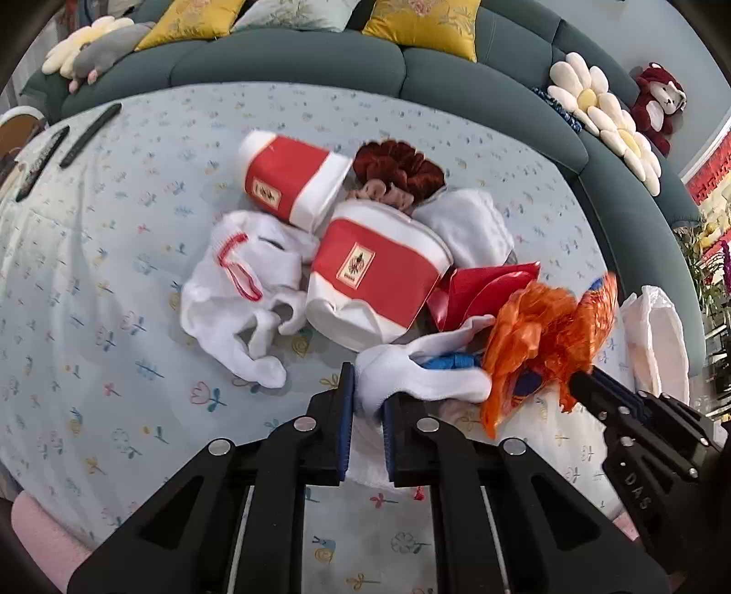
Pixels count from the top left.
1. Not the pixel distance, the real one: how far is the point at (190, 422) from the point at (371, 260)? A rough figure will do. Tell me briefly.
That's roughly 153 mm.
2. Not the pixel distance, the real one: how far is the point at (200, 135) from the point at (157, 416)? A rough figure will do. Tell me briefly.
That's roughly 288 mm.
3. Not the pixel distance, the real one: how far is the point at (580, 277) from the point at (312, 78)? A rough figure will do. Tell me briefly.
That's roughly 747 mm.
